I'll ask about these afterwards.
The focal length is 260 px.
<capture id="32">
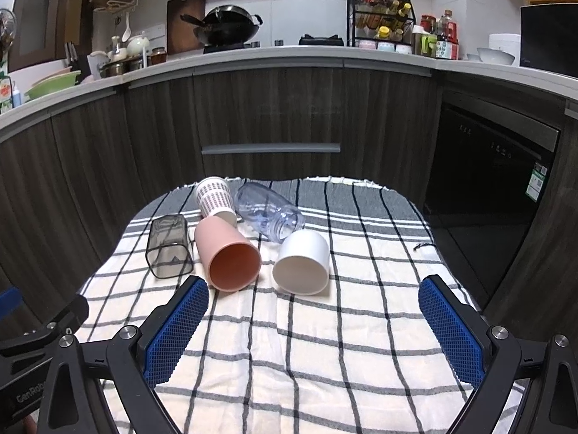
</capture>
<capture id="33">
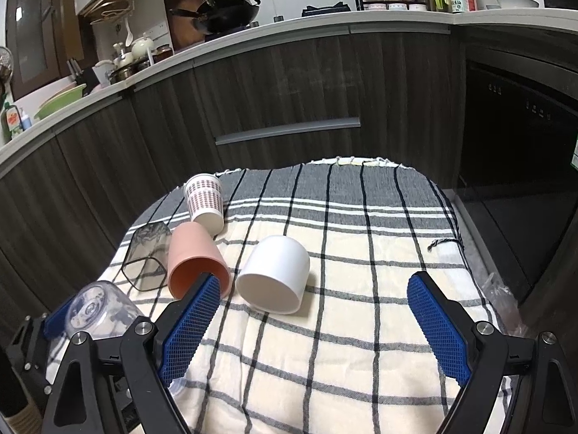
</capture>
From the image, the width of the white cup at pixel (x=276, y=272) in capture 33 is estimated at 63 mm.
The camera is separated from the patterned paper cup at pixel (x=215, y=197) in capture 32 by 425 mm.
